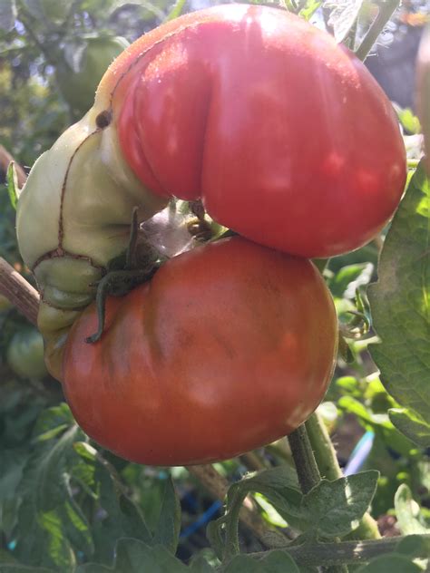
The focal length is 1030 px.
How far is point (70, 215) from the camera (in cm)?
35.0
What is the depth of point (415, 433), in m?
0.379
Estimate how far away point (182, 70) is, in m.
0.319
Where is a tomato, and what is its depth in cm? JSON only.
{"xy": [205, 357], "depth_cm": 32.7}
